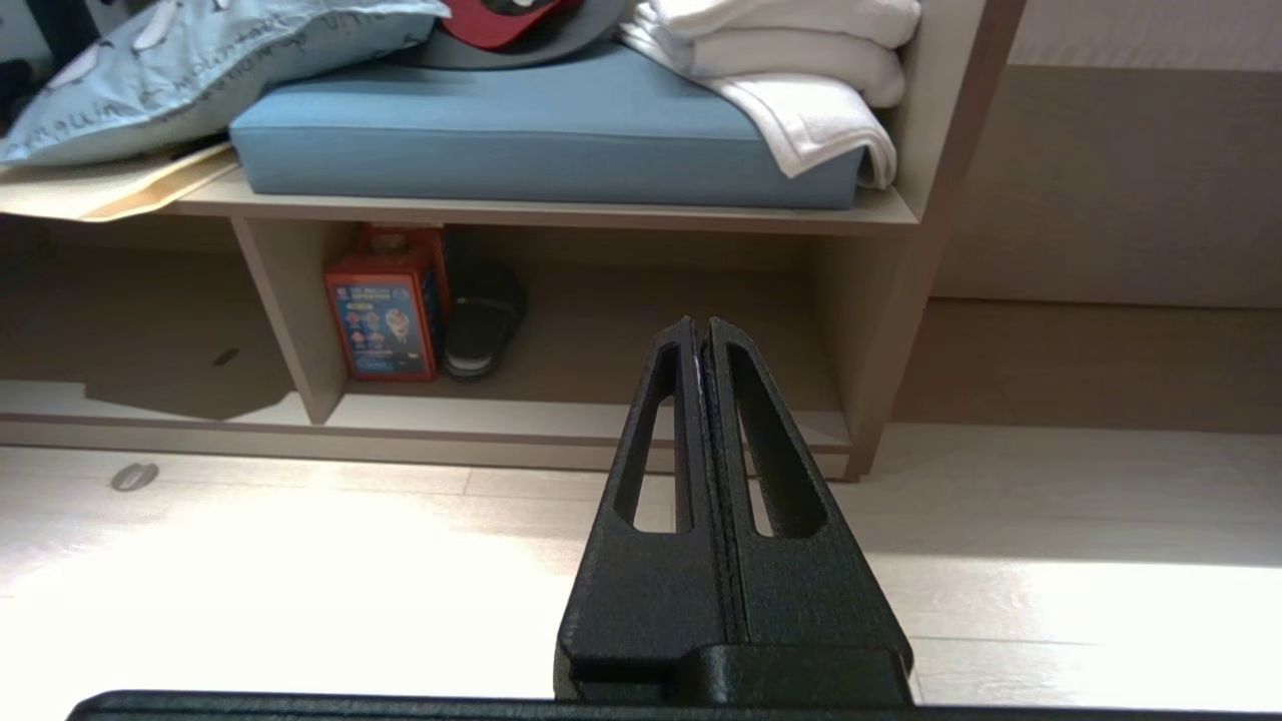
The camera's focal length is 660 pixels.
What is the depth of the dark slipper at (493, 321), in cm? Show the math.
Actual span ≈ 10.8 cm
Opposite edges: (451, 318), (518, 324)
Span in the image = √((518 − 451)² + (324 − 318)²) = 67 px
Distance from the camera = focal length × actual span / span in the image = 660 × 10.8 / 67 = 106.4 cm
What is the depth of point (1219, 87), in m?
1.083
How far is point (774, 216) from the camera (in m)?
0.738
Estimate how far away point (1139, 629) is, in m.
0.800
